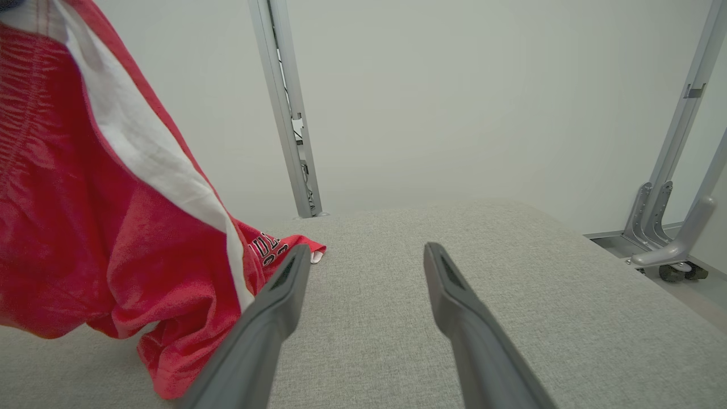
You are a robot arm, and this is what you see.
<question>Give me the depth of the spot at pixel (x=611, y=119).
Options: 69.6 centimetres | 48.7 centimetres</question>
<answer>69.6 centimetres</answer>
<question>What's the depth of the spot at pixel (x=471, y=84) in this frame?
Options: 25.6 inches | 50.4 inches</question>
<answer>25.6 inches</answer>
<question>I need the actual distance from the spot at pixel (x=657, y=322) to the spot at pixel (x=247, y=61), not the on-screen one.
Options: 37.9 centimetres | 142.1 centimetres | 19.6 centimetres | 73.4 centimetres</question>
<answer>73.4 centimetres</answer>
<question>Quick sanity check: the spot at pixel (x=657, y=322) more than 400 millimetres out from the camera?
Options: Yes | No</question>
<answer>No</answer>
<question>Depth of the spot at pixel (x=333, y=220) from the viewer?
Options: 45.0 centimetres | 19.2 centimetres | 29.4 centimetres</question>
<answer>45.0 centimetres</answer>
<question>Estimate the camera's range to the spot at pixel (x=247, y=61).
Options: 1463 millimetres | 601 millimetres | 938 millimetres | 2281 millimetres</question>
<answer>601 millimetres</answer>
